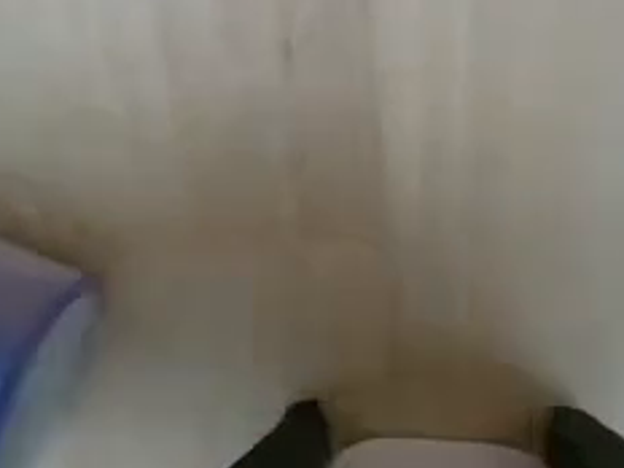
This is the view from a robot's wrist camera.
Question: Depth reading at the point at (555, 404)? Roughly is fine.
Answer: 11 centimeters

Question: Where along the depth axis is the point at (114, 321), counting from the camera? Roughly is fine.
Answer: 11 centimeters

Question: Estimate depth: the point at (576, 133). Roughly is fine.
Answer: 10 centimeters

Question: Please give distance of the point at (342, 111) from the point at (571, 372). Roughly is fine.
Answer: 4 centimeters

